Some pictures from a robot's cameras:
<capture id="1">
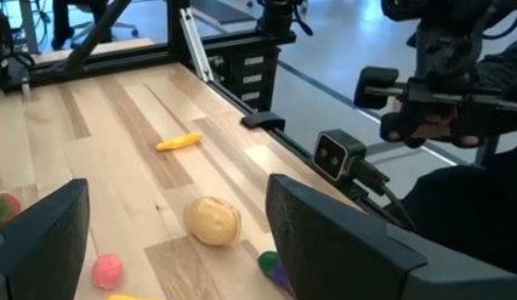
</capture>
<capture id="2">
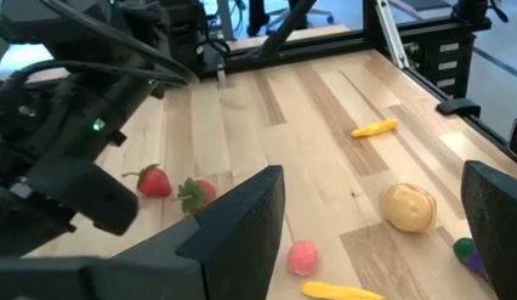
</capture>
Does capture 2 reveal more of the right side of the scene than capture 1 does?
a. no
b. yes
a. no
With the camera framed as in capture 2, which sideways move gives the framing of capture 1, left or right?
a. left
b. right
b. right
